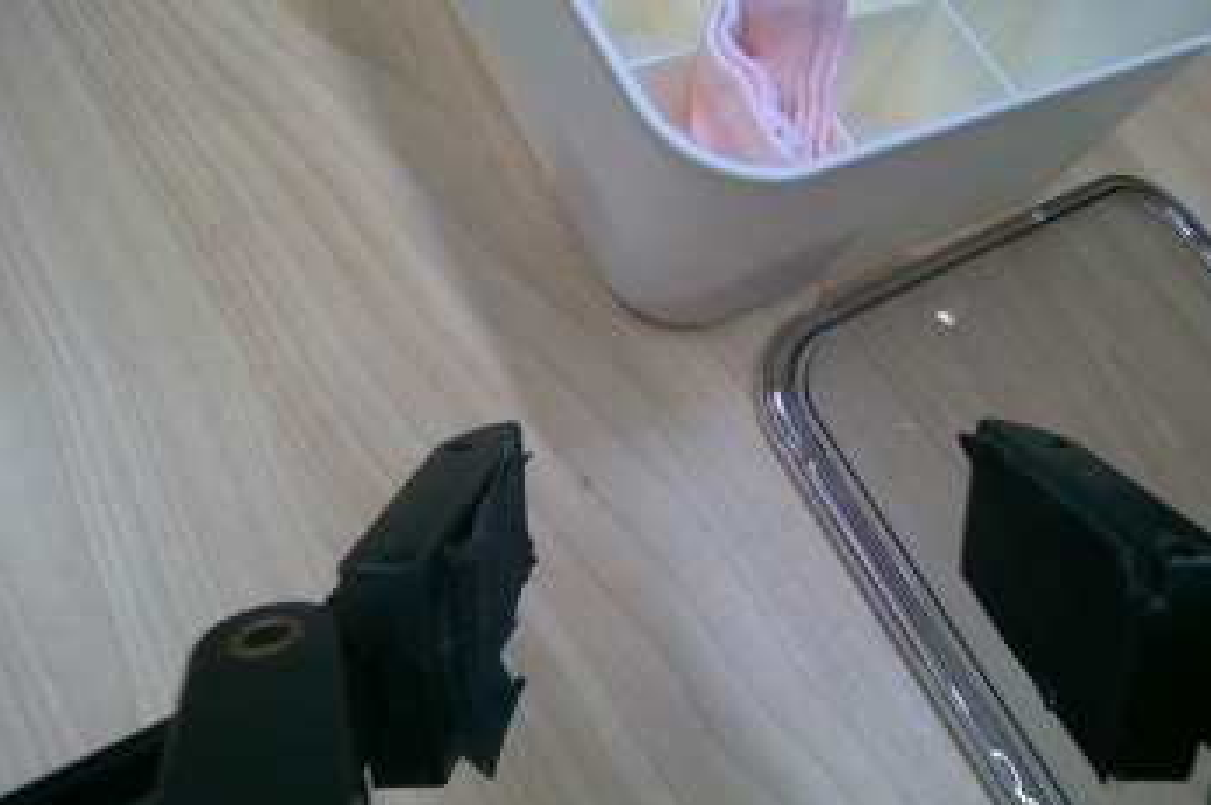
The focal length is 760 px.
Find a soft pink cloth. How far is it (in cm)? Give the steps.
Location: (768, 57)
Opposite edges: (693, 74), (833, 85)
Apparent size = √((833 - 693)² + (85 - 74)²) = 140 px
Real size ≈ 3.7 cm
Depth = focal length · real size / apparent size = 760 · 3.7 / 140 = 20.1 cm
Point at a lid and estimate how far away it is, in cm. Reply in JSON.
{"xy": [1086, 330], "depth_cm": 26.0}
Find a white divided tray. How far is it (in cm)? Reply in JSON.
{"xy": [999, 134], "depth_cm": 19.0}
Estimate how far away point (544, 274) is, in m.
0.220
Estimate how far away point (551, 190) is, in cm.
23.1
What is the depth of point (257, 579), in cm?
17.3
